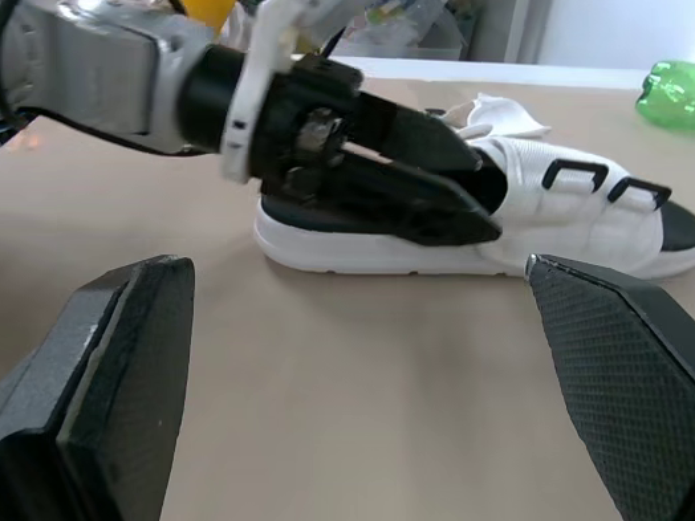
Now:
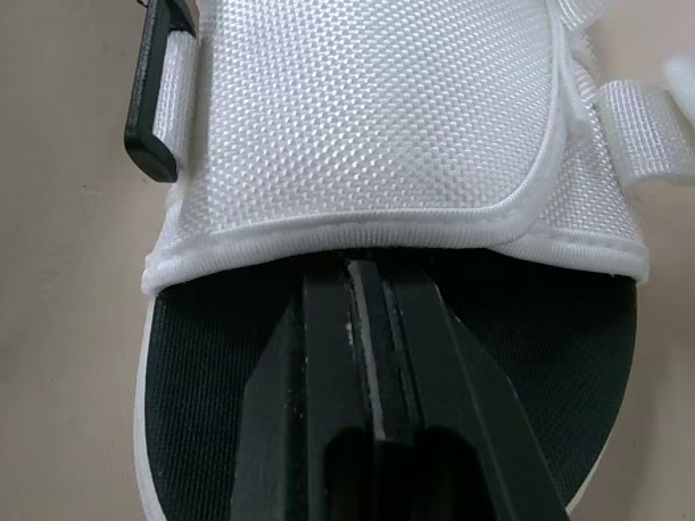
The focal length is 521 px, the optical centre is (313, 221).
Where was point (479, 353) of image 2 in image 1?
on the gripper
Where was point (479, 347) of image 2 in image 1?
on the gripper
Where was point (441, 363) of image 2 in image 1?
on the gripper
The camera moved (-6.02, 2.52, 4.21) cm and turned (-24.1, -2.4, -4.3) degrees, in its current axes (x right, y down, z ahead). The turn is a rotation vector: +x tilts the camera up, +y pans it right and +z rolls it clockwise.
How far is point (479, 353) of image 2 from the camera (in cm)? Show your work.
In image 1: it moves with the camera, so can't triangulate
Depth: about 6.4 cm
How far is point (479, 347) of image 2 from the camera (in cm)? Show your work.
In image 1: it moves with the camera, so can't triangulate
Depth: about 6.6 cm
